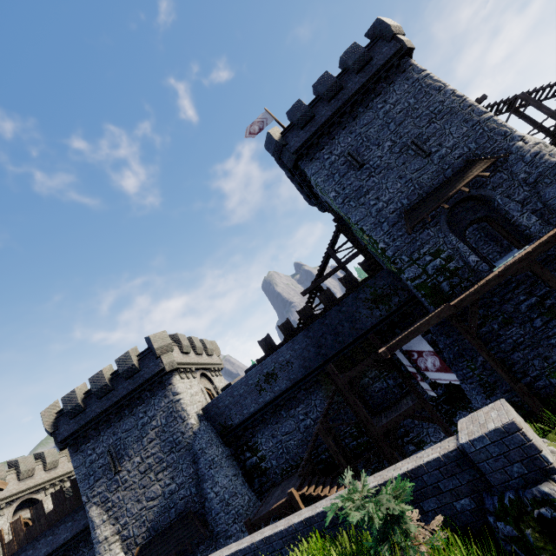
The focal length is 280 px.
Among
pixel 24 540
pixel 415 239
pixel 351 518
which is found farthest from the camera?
pixel 24 540

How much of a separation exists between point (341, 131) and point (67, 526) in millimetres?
37141

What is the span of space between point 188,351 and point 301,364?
34.9 feet

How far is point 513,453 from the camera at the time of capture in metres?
4.59

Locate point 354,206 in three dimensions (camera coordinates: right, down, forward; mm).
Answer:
(5147, -4798, 18609)

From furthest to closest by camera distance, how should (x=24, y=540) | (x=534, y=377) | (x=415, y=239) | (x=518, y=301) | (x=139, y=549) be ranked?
1. (x=24, y=540)
2. (x=139, y=549)
3. (x=415, y=239)
4. (x=518, y=301)
5. (x=534, y=377)

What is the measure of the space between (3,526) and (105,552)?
1298cm

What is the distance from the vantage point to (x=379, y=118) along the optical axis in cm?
1878

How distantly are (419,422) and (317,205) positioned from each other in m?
20.6

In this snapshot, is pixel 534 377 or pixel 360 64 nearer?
pixel 534 377

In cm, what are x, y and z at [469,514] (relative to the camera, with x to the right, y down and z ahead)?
(348, 430, 505)

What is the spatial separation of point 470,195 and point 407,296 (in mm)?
6979

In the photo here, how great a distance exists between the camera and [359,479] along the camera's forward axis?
580 inches

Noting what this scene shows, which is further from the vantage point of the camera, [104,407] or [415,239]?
[104,407]

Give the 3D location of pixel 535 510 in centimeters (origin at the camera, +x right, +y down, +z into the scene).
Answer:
(396, 357, 427)

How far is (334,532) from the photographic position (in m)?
6.32

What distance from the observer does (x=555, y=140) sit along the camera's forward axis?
1752 cm

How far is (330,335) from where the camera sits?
1966 cm

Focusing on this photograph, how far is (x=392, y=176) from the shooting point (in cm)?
1792

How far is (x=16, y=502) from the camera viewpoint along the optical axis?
2494 cm

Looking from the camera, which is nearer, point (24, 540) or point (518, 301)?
point (518, 301)

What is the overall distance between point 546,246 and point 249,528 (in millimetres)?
19536

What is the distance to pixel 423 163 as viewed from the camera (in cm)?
1728
